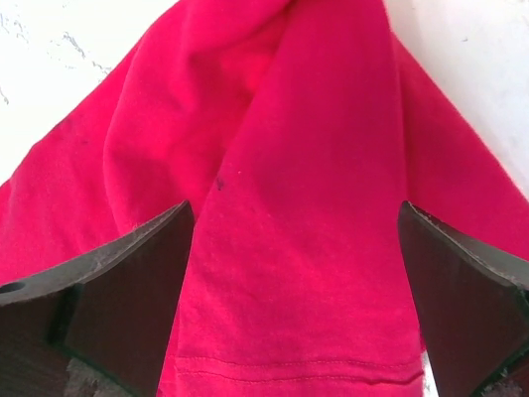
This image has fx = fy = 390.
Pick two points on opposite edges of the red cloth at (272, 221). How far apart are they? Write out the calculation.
Physical size ≈ 23.4 cm
Edges: (116, 68), (420, 366)
Apparent size = sqrt((420 - 116)^2 + (366 - 68)^2) = 426 px
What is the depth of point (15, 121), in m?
0.28
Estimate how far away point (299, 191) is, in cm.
19.2
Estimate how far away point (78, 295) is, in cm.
7.3
